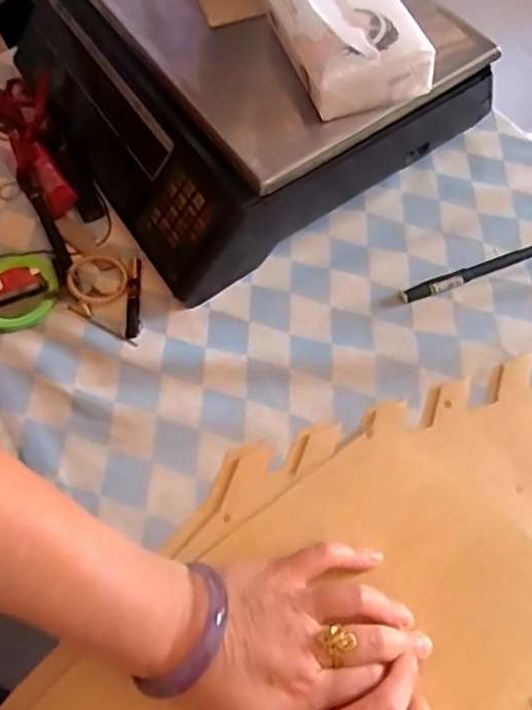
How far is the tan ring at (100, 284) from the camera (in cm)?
51.8
